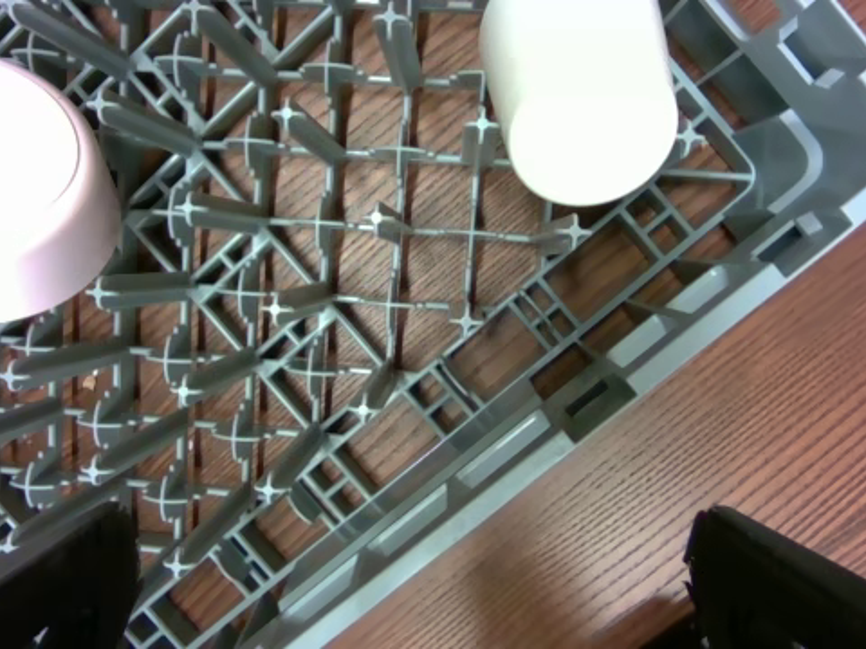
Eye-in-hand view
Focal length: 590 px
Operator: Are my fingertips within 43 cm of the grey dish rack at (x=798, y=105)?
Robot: Yep
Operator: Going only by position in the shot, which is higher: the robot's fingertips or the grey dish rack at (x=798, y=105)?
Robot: The grey dish rack at (x=798, y=105)
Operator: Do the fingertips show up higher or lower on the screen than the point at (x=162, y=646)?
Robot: Higher
